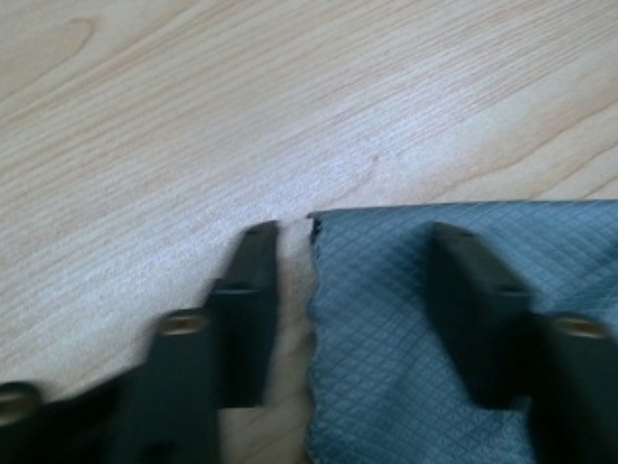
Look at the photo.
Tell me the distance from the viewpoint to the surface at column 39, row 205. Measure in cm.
Its depth is about 11.8 cm.
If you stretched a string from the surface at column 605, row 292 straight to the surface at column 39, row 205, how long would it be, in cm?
~14.6 cm
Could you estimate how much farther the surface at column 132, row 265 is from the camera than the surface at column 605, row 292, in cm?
That's about 2.0 cm.
